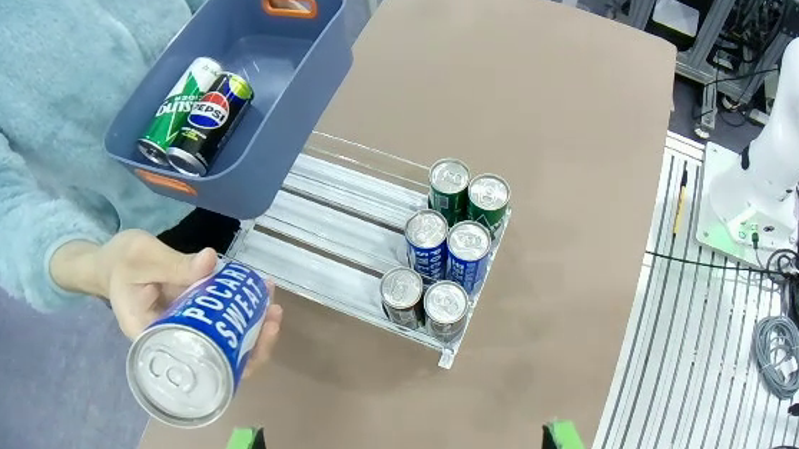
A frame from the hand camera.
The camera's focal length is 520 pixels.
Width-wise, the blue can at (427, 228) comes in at 44 mm.
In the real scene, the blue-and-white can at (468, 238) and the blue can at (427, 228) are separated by 50 mm, point to point.
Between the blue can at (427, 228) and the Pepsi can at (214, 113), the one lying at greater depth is the blue can.
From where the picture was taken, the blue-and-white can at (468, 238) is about 595 mm away.
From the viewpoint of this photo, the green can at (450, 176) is 629 mm away.
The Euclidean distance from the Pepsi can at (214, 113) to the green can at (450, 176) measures 292 mm.
